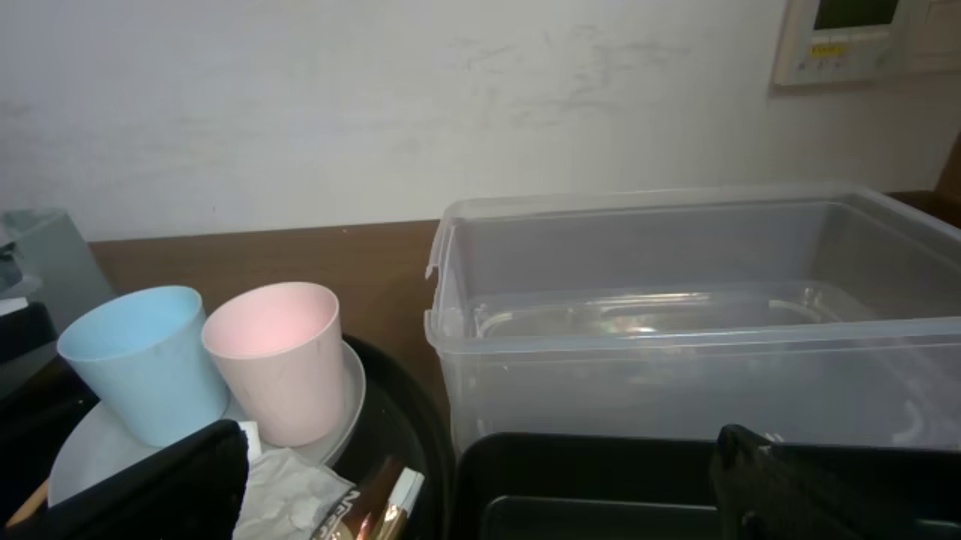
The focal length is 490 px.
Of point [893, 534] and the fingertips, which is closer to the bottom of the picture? Point [893, 534]
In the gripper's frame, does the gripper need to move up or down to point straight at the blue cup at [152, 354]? Down
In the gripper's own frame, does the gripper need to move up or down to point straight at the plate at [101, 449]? Down
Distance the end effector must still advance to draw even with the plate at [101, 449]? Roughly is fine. Approx. 16 cm
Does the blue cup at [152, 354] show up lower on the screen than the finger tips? No
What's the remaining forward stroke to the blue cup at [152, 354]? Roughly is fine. Approx. 15 cm
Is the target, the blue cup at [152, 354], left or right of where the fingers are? Left
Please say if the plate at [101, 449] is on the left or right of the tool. Left
